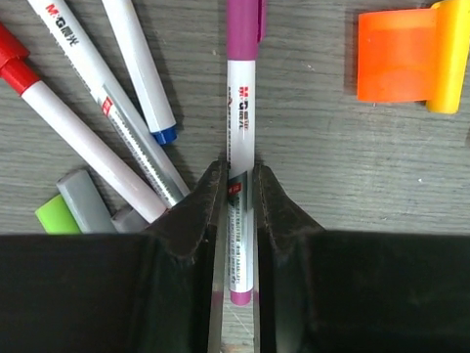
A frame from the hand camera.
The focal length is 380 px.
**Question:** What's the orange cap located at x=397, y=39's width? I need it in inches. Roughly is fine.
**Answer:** 1 inch

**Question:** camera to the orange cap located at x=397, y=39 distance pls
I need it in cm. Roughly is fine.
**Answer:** 13 centimetres

